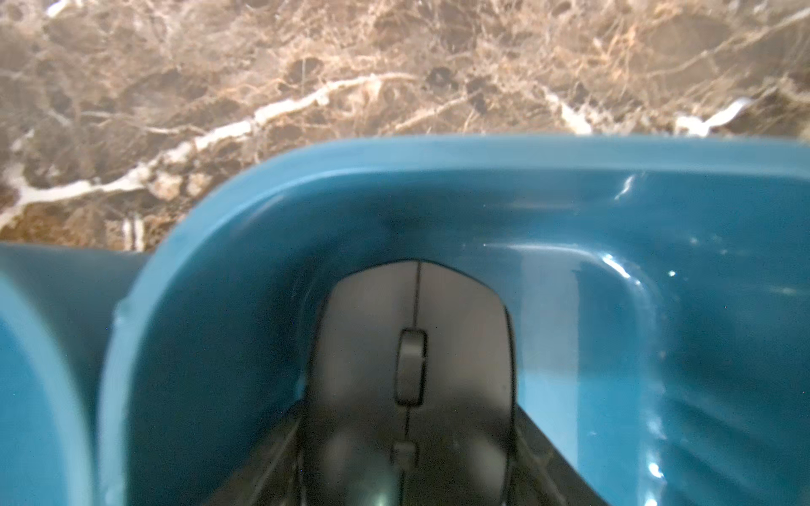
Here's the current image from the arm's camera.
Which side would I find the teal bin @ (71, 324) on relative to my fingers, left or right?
Should be left.
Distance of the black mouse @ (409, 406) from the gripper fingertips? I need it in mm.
Distance is 23mm.
